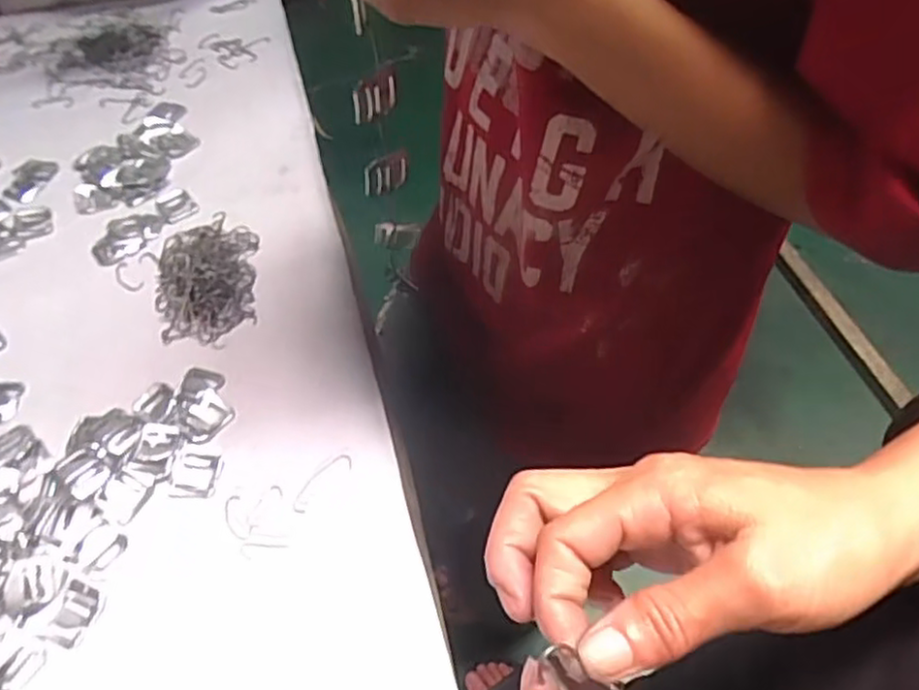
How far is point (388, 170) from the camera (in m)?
0.478
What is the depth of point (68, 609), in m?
0.415
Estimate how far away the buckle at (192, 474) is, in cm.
47.1
